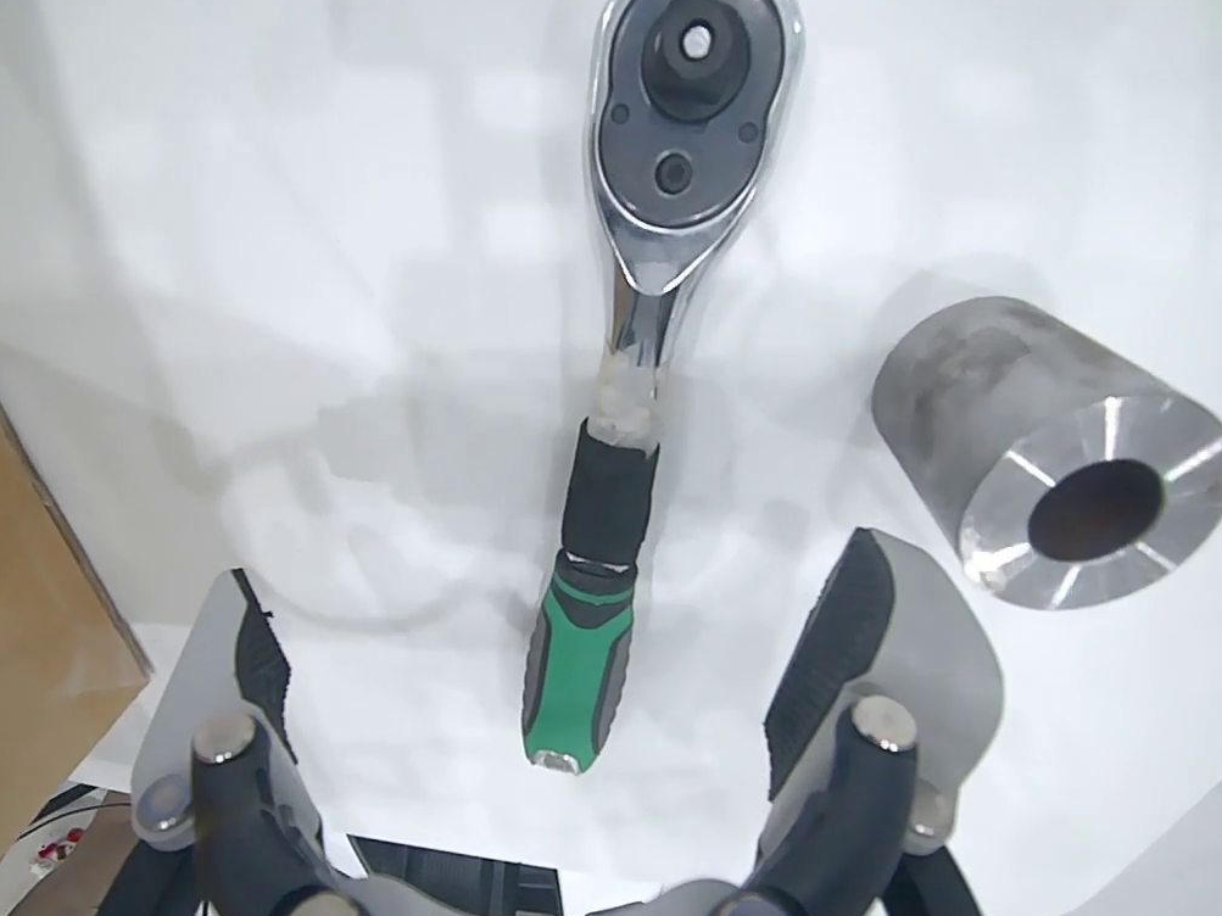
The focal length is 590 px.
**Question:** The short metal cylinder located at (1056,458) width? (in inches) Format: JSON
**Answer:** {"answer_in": 1.6}

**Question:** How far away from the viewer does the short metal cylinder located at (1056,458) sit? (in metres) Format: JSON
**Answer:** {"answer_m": 0.081}

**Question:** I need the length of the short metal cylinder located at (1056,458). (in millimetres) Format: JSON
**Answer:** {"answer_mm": 59}

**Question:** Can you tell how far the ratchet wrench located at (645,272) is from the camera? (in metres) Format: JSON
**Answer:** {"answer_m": 0.104}

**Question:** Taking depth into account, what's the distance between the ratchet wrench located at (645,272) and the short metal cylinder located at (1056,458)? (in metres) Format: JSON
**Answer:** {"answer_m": 0.070}

